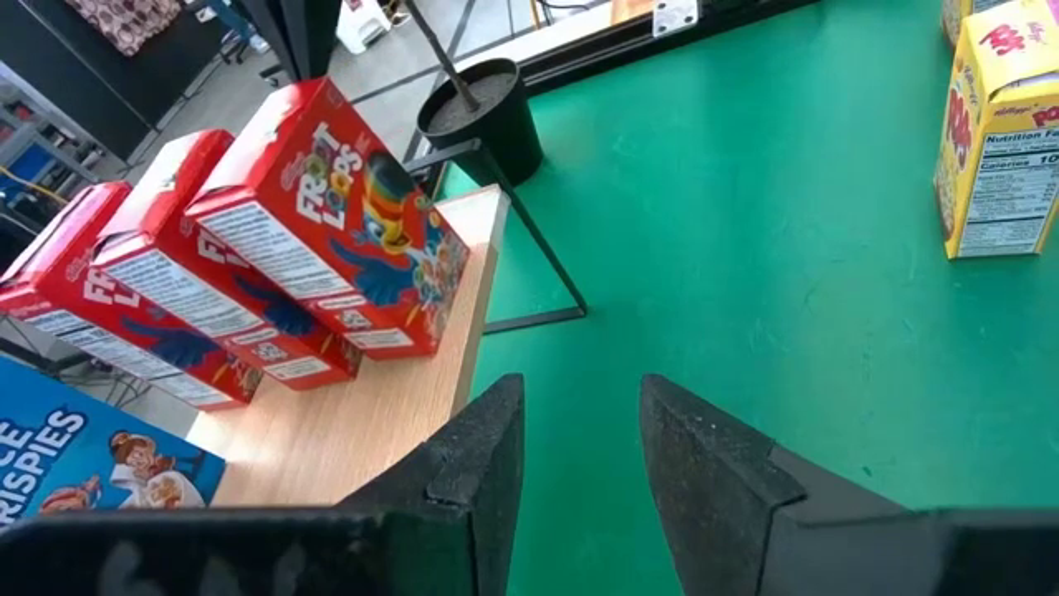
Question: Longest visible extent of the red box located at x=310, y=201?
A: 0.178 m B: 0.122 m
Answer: B

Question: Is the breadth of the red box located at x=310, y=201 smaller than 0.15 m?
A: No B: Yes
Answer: B

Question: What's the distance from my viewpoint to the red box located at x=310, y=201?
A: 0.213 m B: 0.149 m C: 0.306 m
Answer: A

